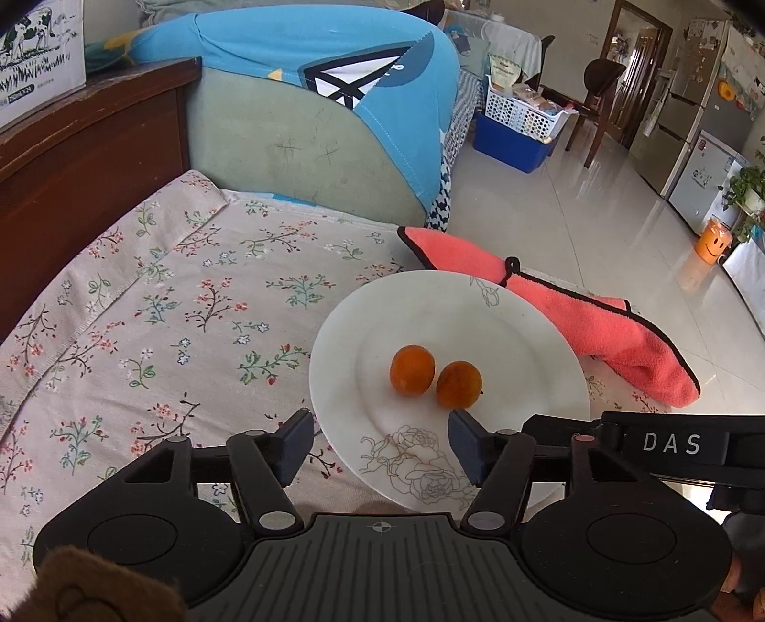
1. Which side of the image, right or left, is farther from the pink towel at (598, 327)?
left
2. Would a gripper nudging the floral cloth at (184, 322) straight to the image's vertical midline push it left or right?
right
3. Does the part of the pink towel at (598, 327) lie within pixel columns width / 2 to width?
yes
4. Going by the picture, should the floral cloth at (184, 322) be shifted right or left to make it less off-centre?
right
